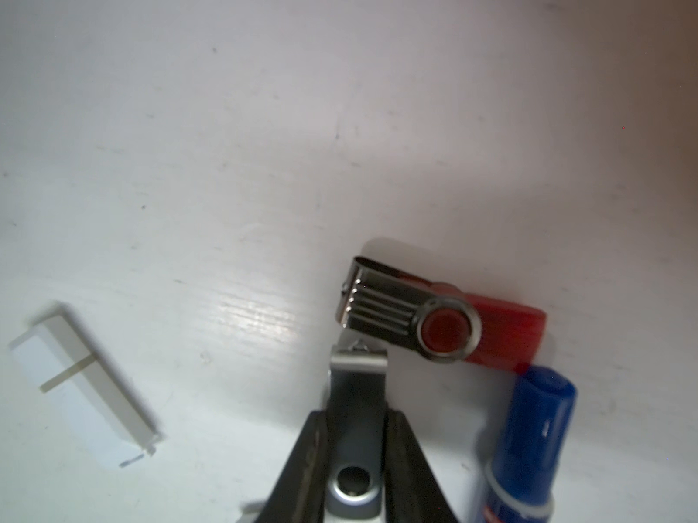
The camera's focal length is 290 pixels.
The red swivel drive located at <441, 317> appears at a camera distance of 8 centimetres.
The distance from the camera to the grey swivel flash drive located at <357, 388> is 9 centimetres.
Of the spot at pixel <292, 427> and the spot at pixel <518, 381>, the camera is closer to the spot at pixel <518, 381>.
